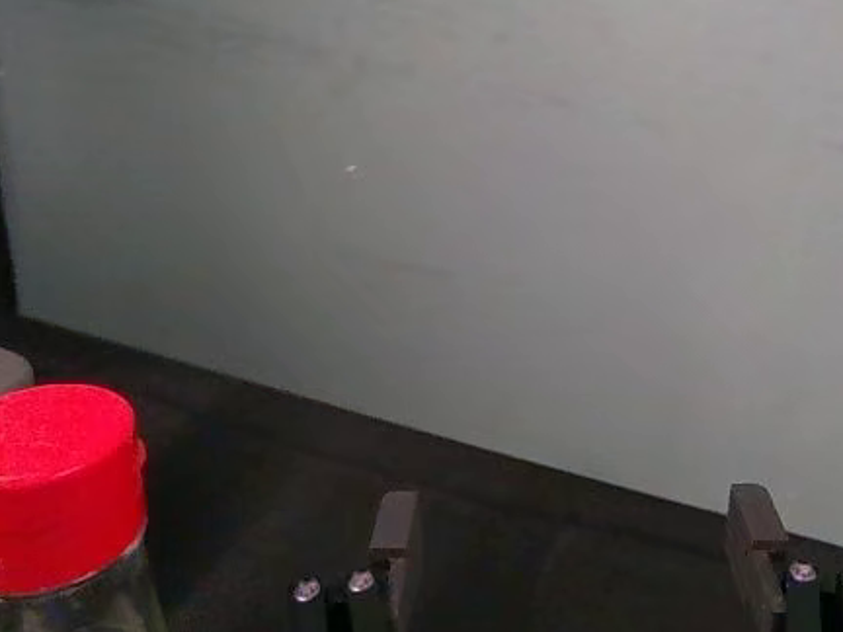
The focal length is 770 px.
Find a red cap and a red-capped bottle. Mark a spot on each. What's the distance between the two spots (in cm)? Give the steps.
Red cap: pixel (40, 506), depth ~ 11.9 cm
Red-capped bottle: pixel (40, 467), depth ~ 12.0 cm
Gap across the image ~ 0.6 cm
Depth gap = 12.0 - 11.9 = 0.1 cm
Distance = sqrt(gap across the image**2 + depth gap**2) = sqrt(0.6**2 + 0.1**2) = 0.6 cm
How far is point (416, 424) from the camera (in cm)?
79.9
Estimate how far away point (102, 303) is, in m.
0.865
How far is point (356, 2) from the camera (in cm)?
66.9
